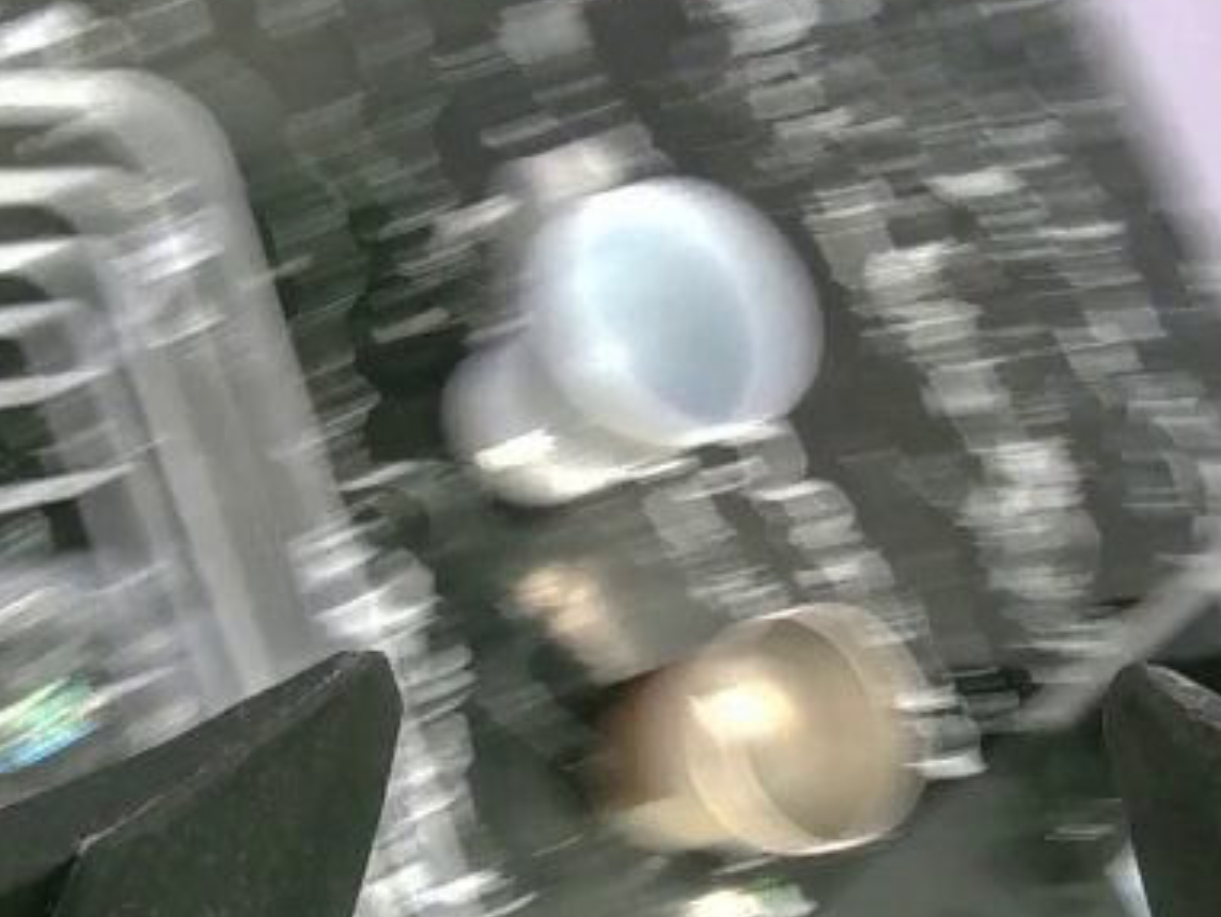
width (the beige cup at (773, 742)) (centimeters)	10.4
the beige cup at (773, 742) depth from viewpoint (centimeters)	44.9
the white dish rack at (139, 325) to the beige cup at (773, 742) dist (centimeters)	25.2
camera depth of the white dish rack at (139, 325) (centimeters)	39.4
